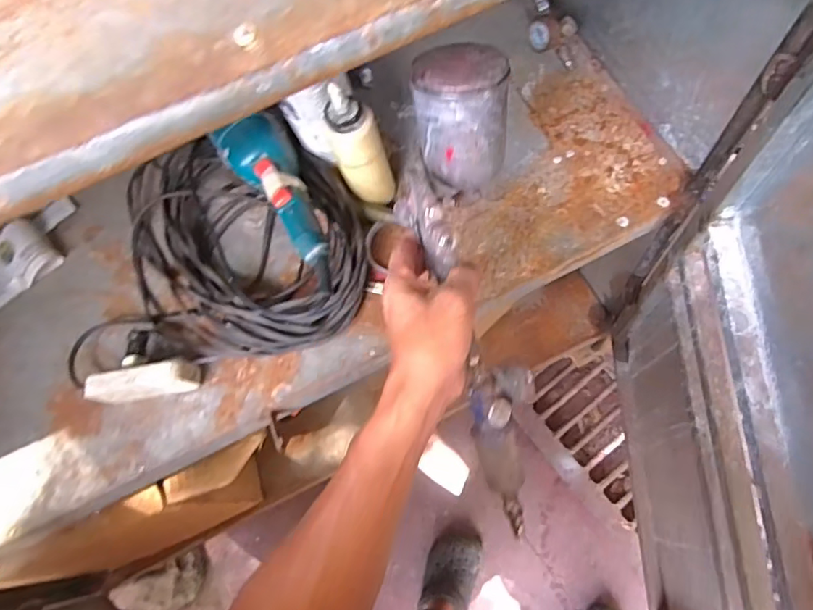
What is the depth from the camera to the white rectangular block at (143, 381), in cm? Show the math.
Edges: (82, 392), (204, 373)
Actual size across the view ≈ 13.4 cm
Apparent size = √((204 − 82)² + (392 − 373)²) = 123 px
Focal length ≈ 560 px
Distance = focal length × actual size / apparent size = 560 × 13.4 / 123 = 61.0 cm
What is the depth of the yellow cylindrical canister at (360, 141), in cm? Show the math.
Edges: (338, 76), (379, 207)
Actual size across the view ≈ 14.8 cm
Apparent size = √((379 − 338)² + (207 − 76)²) = 137 px
Distance = focal length × actual size / apparent size = 560 × 14.8 / 137 = 60.5 cm
